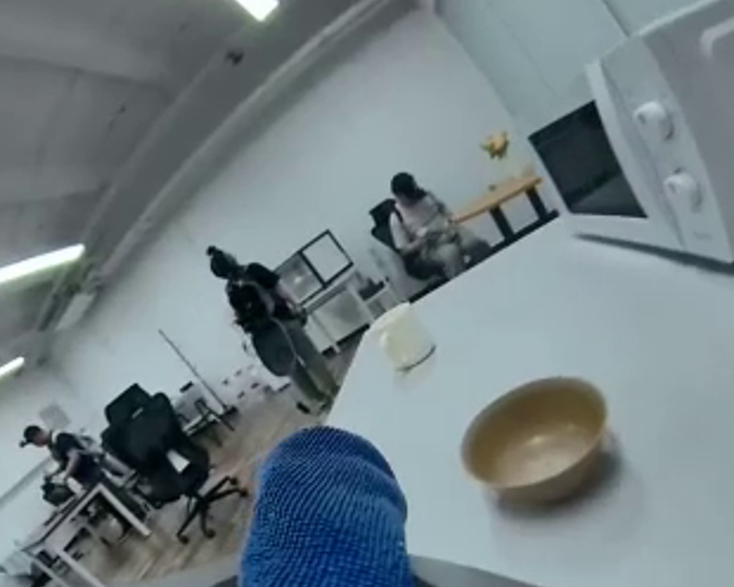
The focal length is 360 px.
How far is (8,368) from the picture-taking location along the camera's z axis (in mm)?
3654

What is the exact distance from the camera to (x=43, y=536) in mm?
1953

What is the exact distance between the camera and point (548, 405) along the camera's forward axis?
28.6 cm

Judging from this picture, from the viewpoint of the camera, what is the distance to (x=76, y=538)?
2.829 metres

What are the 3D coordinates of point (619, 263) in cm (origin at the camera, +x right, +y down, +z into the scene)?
(37.1, -5.6, 48.9)

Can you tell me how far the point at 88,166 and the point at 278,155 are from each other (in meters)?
2.054

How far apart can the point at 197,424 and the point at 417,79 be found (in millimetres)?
4546

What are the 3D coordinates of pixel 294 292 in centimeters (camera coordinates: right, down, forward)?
(-70.9, -2.1, 352.6)

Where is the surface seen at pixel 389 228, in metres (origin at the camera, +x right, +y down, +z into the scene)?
(0.212, -0.609, 3.410)

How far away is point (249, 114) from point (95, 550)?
5179 mm

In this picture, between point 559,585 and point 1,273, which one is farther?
point 1,273

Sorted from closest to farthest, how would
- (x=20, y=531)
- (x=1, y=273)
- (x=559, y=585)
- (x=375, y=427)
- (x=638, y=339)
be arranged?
(x=559, y=585)
(x=638, y=339)
(x=375, y=427)
(x=1, y=273)
(x=20, y=531)

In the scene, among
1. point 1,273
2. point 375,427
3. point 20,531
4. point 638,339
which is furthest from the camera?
point 20,531

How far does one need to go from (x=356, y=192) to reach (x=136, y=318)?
3486 millimetres

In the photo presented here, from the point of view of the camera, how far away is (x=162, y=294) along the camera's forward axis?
14.215 feet

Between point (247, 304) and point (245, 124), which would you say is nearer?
point (247, 304)

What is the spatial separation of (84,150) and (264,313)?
274.8cm

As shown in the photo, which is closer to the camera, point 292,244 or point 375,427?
point 375,427

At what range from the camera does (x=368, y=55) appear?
3.441m

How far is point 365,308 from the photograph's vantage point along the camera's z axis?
3.444 metres

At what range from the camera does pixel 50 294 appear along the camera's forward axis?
12.596 feet

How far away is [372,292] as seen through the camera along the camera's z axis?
3501 mm

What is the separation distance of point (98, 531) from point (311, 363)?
10.461 ft
